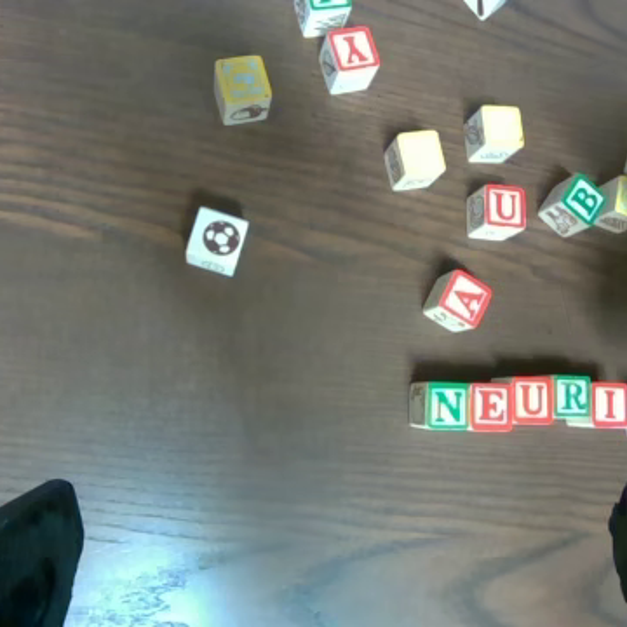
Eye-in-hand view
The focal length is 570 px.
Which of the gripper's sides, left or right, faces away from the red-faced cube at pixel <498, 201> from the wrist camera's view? left
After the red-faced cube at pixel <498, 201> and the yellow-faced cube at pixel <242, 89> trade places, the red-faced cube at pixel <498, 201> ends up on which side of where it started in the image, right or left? left
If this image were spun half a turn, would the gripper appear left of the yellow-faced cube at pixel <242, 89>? yes
